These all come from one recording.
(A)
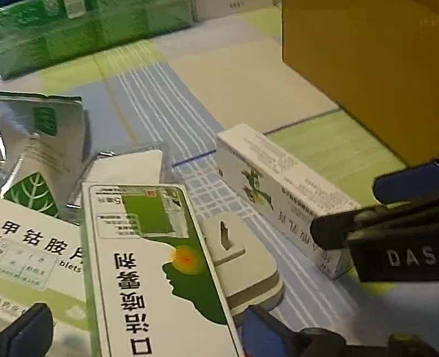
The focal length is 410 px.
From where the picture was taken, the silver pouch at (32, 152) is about 10.4 in away.
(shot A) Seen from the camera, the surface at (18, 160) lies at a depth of 10.3 in.
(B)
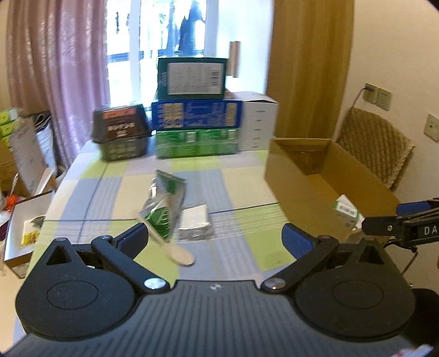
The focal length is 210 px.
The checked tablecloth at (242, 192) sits 20.5 in from the camera.
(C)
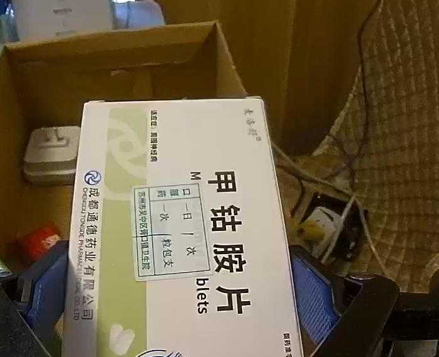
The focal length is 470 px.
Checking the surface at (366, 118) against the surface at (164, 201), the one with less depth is the surface at (164, 201).
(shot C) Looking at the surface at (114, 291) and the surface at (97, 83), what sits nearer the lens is the surface at (114, 291).
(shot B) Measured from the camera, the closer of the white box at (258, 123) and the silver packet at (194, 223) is the silver packet.
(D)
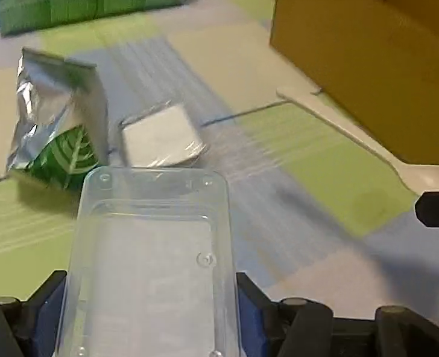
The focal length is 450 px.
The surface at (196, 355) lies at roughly 4.9 in from the camera.
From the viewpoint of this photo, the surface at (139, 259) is 5.8 in away.
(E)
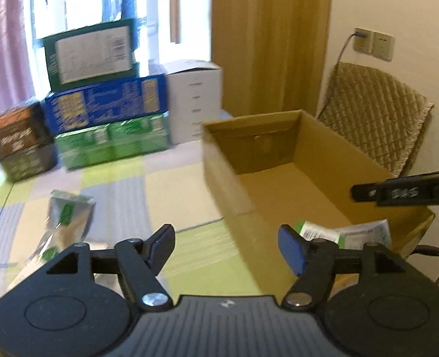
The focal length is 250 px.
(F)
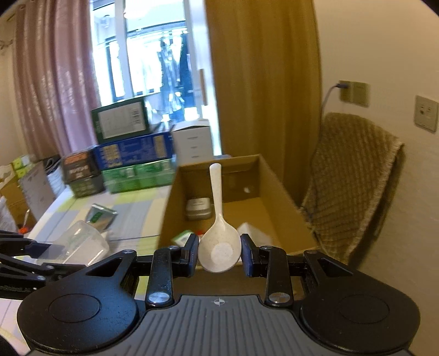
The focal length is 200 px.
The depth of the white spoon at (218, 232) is 5.5 in.
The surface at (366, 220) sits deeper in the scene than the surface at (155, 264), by 18.2 in.
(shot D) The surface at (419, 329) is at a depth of 3.5 in.
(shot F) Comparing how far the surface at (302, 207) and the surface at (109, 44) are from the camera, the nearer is the surface at (302, 207).
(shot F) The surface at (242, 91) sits 29.4 in from the camera.
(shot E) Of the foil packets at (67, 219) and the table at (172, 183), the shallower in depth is the foil packets.
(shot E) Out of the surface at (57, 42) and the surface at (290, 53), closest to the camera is the surface at (57, 42).
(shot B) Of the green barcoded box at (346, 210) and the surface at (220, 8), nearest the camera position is the green barcoded box at (346, 210).
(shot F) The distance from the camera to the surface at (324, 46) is 25.1 in.
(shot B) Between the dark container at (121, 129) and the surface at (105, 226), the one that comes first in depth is the surface at (105, 226).
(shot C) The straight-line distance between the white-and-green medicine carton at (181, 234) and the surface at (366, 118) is 30.6 in.
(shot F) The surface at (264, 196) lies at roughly 20.0 in from the camera.
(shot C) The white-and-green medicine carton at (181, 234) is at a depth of 5.2 in.
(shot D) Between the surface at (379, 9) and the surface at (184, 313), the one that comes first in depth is the surface at (184, 313).
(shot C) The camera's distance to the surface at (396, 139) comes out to 30.2 in.
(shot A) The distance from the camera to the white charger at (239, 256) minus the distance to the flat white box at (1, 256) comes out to 1.4 in.
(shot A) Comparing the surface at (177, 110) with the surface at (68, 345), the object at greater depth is the surface at (177, 110).
